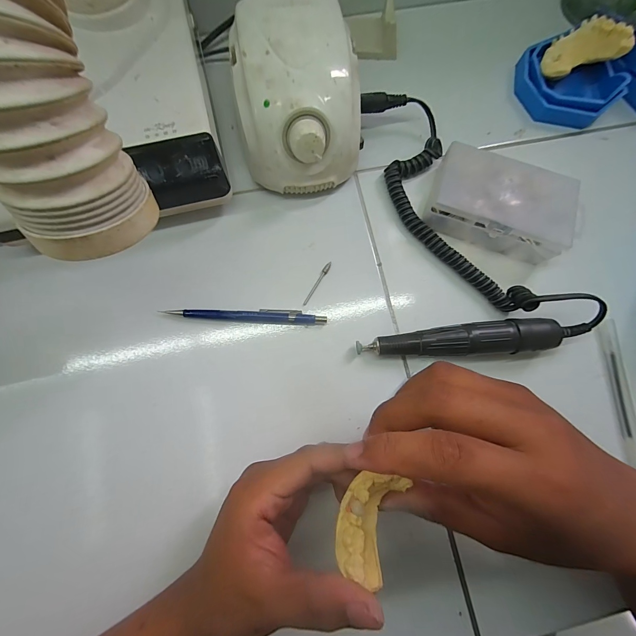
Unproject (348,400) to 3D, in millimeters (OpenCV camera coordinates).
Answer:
(26, 70, 253)

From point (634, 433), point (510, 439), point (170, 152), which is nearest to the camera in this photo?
point (510, 439)

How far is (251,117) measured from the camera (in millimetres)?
233

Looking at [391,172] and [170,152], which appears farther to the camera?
[391,172]

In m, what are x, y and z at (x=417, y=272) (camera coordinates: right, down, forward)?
(0.090, -0.041, 0.271)

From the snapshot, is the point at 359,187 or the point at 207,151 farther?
the point at 359,187

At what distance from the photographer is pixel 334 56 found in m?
0.225

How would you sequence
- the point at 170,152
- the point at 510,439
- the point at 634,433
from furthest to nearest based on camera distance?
the point at 634,433 > the point at 170,152 > the point at 510,439

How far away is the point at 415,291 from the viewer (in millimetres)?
269

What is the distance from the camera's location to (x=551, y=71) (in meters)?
0.288

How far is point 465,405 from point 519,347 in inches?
5.40

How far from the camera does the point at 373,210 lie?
284mm

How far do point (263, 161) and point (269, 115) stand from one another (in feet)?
0.110

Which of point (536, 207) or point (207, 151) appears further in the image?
point (536, 207)

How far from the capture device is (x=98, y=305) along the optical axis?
0.359 meters

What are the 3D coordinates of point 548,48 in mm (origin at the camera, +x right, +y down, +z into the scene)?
(230, -269, 300)

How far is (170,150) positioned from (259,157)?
68mm

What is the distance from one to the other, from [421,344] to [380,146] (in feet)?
0.700

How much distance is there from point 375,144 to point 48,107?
0.913 feet

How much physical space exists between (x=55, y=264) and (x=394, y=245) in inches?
13.94

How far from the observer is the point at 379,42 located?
312 millimetres

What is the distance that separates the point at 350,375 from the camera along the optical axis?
0.255m

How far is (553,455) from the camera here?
0.123 metres
